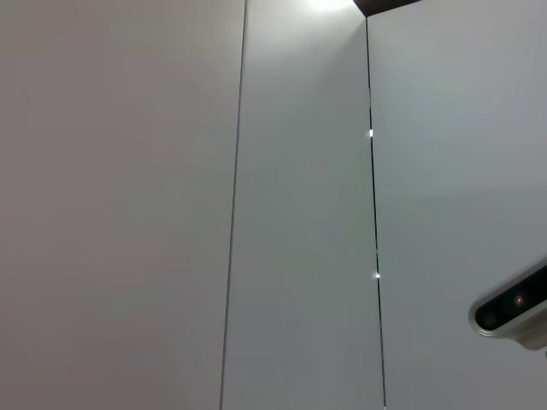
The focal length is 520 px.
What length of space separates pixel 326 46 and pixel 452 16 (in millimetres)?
264

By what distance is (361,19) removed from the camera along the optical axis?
1.076 meters

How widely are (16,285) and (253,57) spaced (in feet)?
1.429

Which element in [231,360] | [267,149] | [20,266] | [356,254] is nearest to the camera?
[20,266]

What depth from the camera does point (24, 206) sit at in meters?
0.398

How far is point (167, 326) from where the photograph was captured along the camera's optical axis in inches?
19.43

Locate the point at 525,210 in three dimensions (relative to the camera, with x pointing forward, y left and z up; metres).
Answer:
(0.822, -0.402, -0.005)

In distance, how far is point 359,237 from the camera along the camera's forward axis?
0.888 metres

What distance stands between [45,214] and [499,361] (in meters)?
0.680

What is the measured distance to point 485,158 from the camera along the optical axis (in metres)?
0.878

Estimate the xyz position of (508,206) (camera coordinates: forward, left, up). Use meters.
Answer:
(0.839, -0.383, 0.002)

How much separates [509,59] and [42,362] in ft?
2.790

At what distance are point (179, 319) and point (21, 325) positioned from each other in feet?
0.513

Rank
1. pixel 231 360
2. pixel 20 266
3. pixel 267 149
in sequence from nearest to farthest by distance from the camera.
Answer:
pixel 20 266, pixel 231 360, pixel 267 149

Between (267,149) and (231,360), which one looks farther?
(267,149)

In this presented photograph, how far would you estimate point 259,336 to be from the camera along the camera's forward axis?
0.612m

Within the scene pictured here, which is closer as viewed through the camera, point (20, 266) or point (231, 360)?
point (20, 266)

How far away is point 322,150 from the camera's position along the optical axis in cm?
82.6

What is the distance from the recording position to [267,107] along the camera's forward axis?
0.707 m

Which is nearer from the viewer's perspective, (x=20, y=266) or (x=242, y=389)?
(x=20, y=266)

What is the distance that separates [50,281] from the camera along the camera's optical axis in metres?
0.406

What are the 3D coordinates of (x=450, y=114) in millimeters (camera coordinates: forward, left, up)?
(929, -324, 166)

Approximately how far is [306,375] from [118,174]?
14.76 inches
